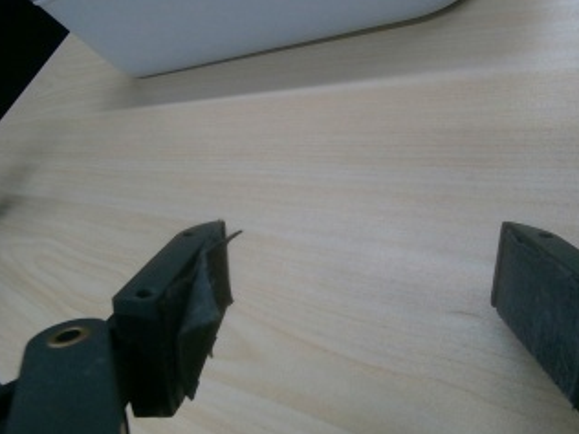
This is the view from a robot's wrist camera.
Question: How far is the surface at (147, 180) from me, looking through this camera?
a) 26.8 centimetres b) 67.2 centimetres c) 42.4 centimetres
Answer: a

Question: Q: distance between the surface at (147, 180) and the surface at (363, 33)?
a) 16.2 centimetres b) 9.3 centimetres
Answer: a

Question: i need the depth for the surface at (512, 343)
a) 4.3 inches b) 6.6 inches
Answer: a

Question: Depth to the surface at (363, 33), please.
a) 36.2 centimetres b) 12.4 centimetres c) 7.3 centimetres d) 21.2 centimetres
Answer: d

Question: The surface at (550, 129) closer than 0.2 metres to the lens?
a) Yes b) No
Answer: a

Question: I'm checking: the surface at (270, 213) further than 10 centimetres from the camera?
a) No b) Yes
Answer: b

